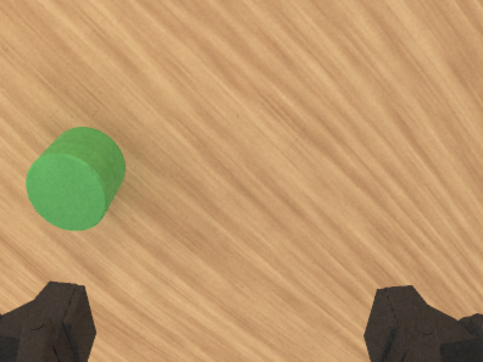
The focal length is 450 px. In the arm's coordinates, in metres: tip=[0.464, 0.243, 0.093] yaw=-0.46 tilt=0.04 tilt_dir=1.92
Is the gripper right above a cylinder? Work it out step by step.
Cylinder: pixel (75, 178)
Going straight down, the gripper lands at: (237, 187)
Gap right in the picture: about -0.057 m
Gap up in the picture: about 0.016 m
Picture right, in the arm's axes = (cos(yaw), sin(yaw)) = (cos(-0.46), sin(-0.46)) = (0.896, -0.444)
Picture up, in the arm's axes = (-sin(yaw), cos(yaw)) = (0.444, 0.896)
Move = gap right * picture right + gap up * picture up = -0.057 * (0.896, -0.444) + 0.016 * (0.444, 0.896) = (-0.044, 0.040) m
New position = tip + move = (0.464, 0.243) + (-0.044, 0.040) = (0.420, 0.283) m
Distance to move = sqrt((-0.044)^2 + 0.040^2) = 0.059 m
Lined up (within 0.02 m)? 0.059 >= 0.02, so no
